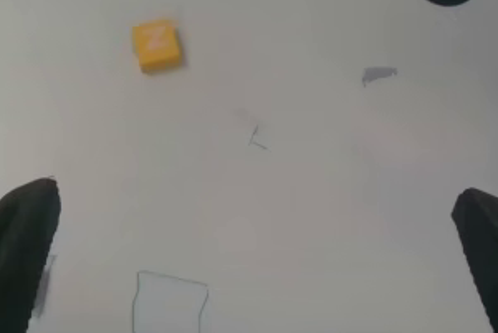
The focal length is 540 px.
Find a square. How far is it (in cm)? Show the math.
Position in the image: (169, 299)
Edge pixels: (133, 306), (201, 316)
Size in the image = √((201 − 133)² + (316 − 306)²) = 69 px
Actual size ≈ 4.8 cm
Depth = focal length × actual size ÷ size in the image = 540 × 4.8 ÷ 69 = 37.6 cm
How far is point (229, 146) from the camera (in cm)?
39.0
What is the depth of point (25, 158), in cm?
38.0
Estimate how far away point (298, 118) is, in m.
0.40
